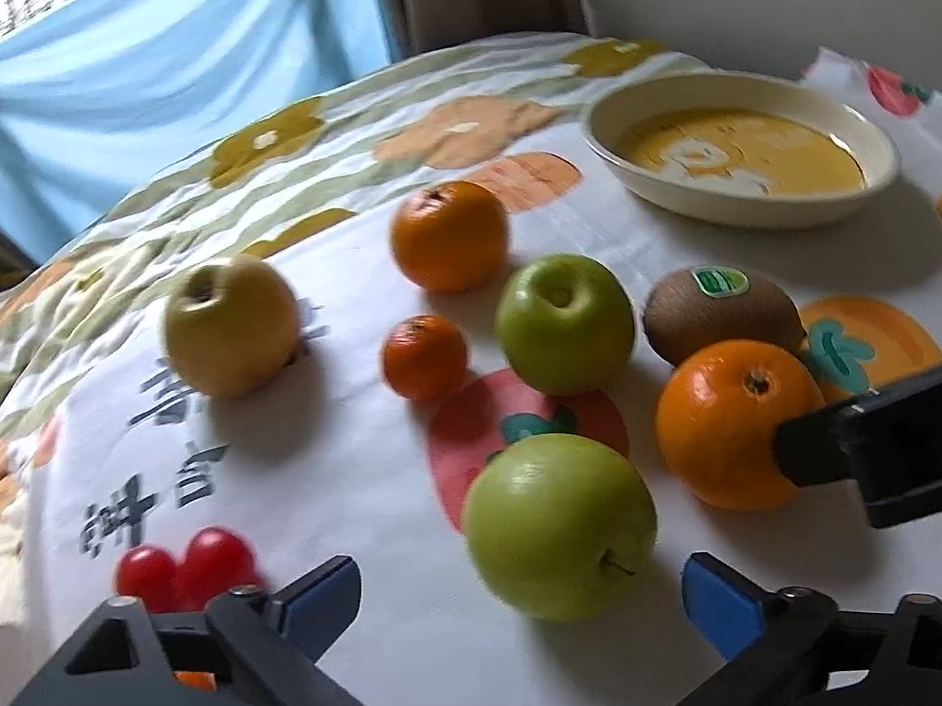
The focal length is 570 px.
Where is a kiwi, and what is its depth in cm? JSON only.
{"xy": [703, 305], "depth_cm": 19.6}
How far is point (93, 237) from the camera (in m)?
0.869
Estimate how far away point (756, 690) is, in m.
0.068
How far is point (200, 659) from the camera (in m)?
0.085
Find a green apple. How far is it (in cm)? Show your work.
Location: (559, 519)
Edges: (491, 591), (625, 457)
Size in the image = √((625 - 491)² + (591 - 457)²) = 190 px
Physical size ≈ 5.2 cm
Distance from the camera = focal length × physical size / size in the image = 570 × 5.2 / 190 = 15.6 cm
